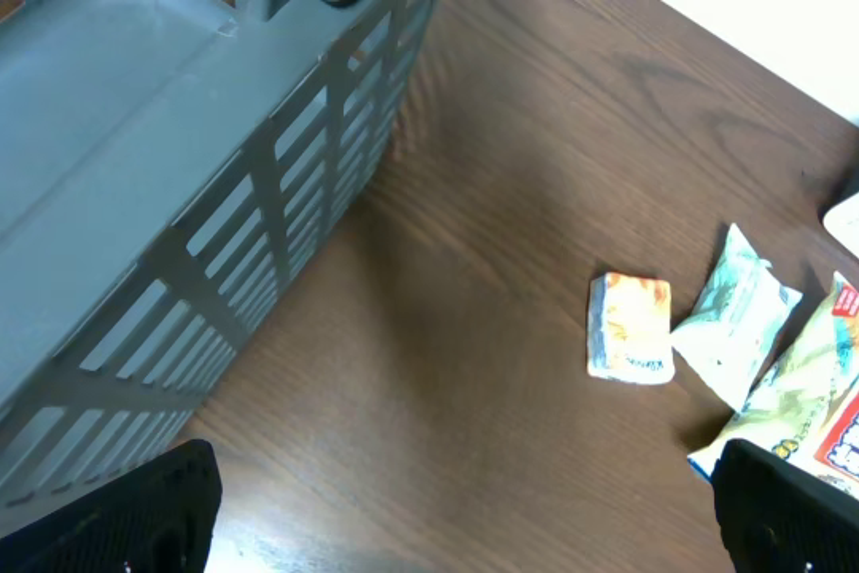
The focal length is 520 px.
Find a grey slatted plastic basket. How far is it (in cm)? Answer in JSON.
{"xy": [180, 331], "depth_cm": 16.1}
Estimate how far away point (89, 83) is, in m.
0.331
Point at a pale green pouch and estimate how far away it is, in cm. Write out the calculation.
Pixel: (724, 336)
Opposite edges: (703, 377), (766, 261)
Size in pixels = sqrt((766 - 703)^2 + (377 - 261)^2) = 132 px
Physical size ≈ 10.2 cm
Distance = focal length * physical size / size in pixels = 520 * 10.2 / 132 = 40.2 cm
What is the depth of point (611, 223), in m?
0.416
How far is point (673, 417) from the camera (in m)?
0.381
